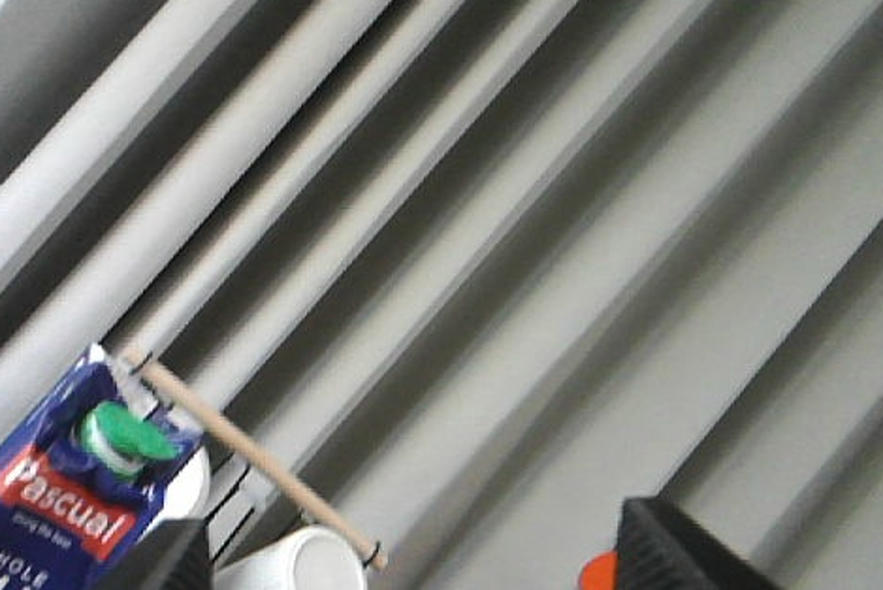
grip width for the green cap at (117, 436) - 2.9 centimeters.
